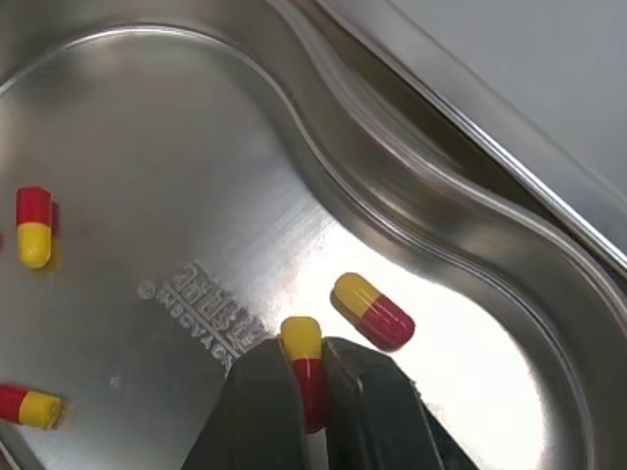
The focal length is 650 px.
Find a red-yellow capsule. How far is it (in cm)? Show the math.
Position in the image: (387, 327)
Endpoints: (338, 280), (405, 344)
Apparent size = sqrt((405 - 338)^2 + (344 - 280)^2) = 93 px
Real size ≈ 2.0 cm
Depth = focal length * real size / apparent size = 650 * 2.0 / 93 = 14.0 cm
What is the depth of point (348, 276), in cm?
14.0
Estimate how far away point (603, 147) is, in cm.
15.4
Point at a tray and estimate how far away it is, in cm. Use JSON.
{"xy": [224, 172], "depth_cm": 15.1}
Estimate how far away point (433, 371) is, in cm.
13.5
